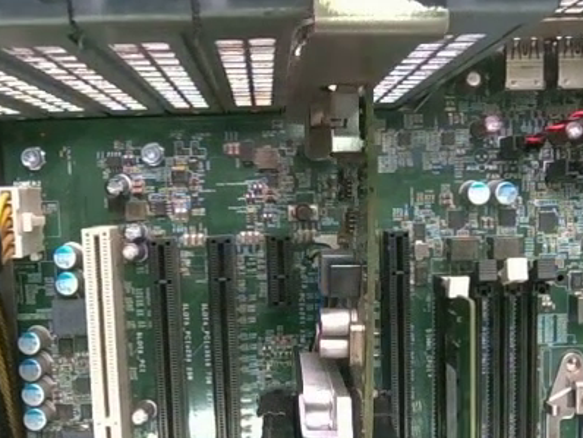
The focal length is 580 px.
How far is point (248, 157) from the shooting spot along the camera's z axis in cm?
20.5

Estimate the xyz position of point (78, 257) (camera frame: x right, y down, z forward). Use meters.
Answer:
(-0.074, 0.013, 0.199)

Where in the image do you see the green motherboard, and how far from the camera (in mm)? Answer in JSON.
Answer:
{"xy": [249, 194], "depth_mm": 205}

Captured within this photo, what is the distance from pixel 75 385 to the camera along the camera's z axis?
0.671 ft

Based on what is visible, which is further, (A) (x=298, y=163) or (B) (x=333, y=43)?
(A) (x=298, y=163)

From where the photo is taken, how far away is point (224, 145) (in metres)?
0.205

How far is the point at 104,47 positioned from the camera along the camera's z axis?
111mm

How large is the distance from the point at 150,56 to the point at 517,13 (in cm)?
7.2

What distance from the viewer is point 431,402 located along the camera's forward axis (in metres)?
0.209

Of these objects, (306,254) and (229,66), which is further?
(306,254)

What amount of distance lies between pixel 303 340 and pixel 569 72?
0.129m

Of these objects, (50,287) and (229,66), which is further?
(50,287)

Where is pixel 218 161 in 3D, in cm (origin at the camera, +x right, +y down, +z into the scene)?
(-2.6, -2.0, 20.5)

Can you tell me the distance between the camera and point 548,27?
17.9 cm

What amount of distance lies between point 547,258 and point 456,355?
5.1cm

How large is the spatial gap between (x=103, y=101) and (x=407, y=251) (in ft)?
0.366

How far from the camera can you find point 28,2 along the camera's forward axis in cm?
9.5

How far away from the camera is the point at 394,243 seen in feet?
0.656
